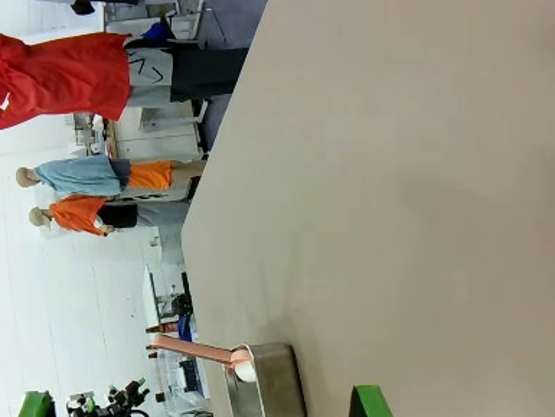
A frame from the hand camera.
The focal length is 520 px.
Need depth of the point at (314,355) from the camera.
About 56.3cm.

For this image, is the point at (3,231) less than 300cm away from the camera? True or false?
False.

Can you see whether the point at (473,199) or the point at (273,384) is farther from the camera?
The point at (273,384).

